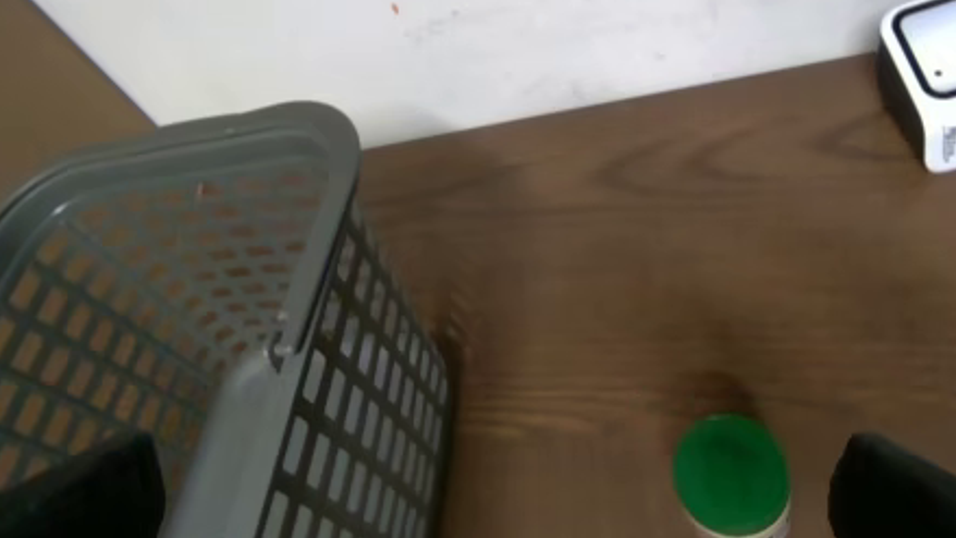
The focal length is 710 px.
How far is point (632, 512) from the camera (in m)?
0.494
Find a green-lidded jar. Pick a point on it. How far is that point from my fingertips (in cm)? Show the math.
Where the fingertips would meet: at (483, 471), depth ≈ 9.5 cm
Green-lidded jar: at (730, 460), depth ≈ 41.6 cm
Ahead = object depth - fingertip depth = 41.6 - 9.5 = 32.1 cm
Right of the fingertips ≈ 14.3 cm
Down from the fingertips ≈ 10.8 cm
Straight-line distance = √(ahead² + right² + down²) = √(32.1² + 14.3² + 10.8²) = 36.8 cm
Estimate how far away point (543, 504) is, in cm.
51.8
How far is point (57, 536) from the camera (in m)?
0.076
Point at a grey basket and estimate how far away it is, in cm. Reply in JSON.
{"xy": [168, 303], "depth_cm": 57.9}
